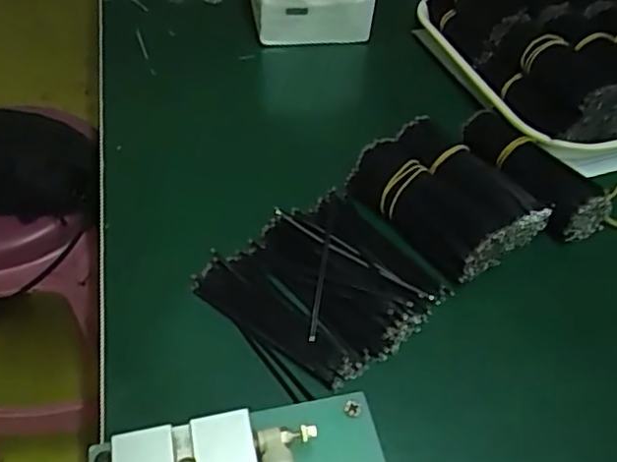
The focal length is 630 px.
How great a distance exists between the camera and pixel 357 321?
324mm

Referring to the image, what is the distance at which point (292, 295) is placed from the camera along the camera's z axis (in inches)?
13.47

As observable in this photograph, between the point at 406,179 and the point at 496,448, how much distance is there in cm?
16.0

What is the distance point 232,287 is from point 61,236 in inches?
18.46

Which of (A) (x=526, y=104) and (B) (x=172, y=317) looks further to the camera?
(A) (x=526, y=104)

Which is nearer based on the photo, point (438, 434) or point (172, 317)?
point (438, 434)

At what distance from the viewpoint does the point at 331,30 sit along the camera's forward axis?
52.0 cm

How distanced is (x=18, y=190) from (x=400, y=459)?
0.623 metres

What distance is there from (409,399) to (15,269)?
23.36 inches

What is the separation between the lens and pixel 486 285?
13.98 inches

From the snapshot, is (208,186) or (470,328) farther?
(208,186)

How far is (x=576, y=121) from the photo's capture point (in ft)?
1.350

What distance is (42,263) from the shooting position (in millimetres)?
756

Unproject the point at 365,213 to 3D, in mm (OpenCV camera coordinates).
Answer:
(35, -11, 391)

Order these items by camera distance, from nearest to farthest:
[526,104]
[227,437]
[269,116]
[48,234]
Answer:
[227,437] < [526,104] < [269,116] < [48,234]

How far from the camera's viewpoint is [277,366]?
1.036 feet

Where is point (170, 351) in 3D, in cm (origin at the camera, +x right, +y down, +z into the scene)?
(-7.0, 6.1, 32.2)

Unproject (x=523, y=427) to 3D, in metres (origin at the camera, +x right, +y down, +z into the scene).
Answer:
(0.103, 0.095, 0.303)

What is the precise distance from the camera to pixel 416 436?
0.296m

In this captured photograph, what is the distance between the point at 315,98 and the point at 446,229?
267 mm

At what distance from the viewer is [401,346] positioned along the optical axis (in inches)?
12.74

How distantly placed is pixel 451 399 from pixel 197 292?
0.143 meters

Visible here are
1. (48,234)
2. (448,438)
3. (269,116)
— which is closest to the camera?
(448,438)
